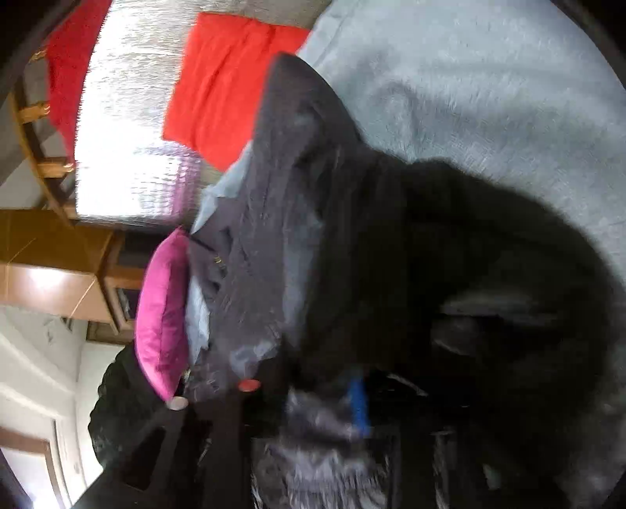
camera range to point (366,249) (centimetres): 8
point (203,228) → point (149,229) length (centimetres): 58
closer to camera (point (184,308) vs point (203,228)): point (203,228)
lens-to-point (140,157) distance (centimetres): 55
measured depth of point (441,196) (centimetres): 7
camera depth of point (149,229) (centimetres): 77
